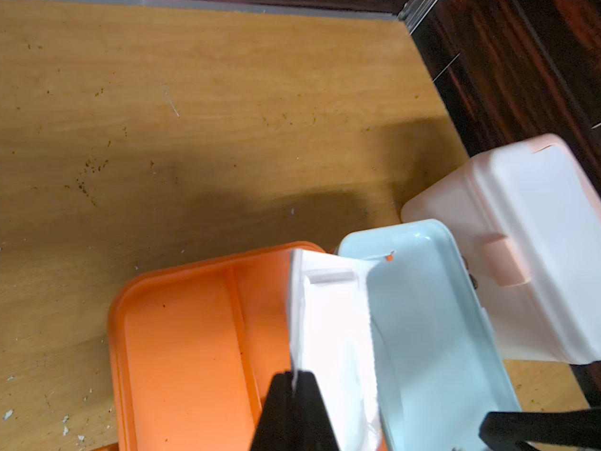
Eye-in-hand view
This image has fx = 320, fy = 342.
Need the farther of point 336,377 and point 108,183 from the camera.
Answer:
point 108,183
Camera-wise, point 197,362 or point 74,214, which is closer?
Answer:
point 197,362
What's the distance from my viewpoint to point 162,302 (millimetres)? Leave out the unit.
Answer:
220
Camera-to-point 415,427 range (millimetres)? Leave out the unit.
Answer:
284
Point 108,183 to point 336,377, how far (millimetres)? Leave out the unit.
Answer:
308
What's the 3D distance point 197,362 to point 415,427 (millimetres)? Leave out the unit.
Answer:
192
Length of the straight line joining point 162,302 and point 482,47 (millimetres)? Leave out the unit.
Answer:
624
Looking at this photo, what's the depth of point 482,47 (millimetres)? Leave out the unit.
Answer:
551
